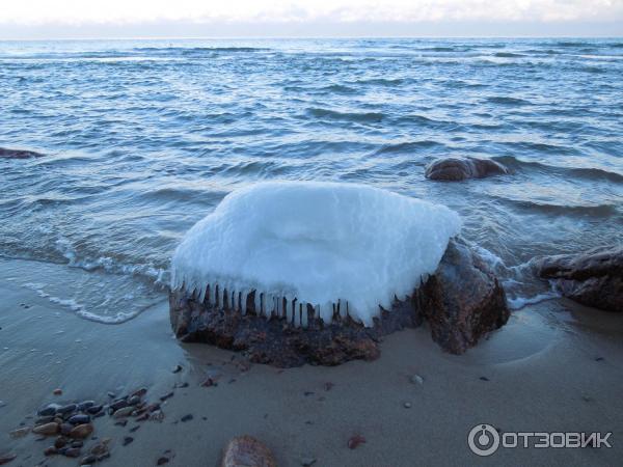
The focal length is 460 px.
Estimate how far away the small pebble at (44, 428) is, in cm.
208.4
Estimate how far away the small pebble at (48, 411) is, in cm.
221.7
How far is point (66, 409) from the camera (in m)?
2.232
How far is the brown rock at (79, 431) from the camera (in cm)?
207.6
